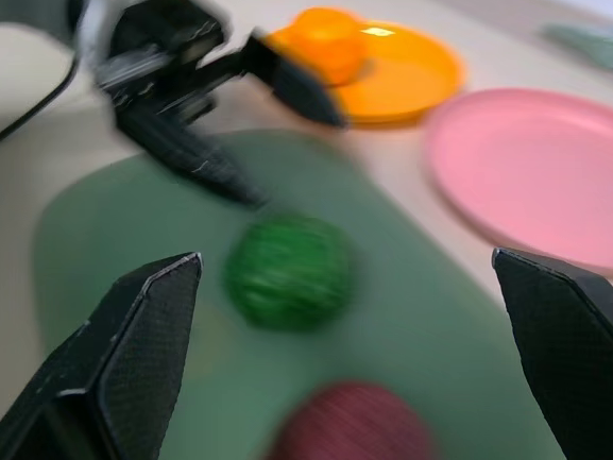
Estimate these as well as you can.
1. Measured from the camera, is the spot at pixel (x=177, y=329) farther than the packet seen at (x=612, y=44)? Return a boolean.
False
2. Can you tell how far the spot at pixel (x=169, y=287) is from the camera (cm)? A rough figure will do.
Approx. 8 cm
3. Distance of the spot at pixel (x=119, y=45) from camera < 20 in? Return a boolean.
True
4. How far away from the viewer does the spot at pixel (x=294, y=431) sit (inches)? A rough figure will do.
Approx. 5 in
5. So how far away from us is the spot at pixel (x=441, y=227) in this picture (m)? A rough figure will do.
Approx. 0.27 m
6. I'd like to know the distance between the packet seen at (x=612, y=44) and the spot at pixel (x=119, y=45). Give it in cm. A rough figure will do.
Approx. 51 cm
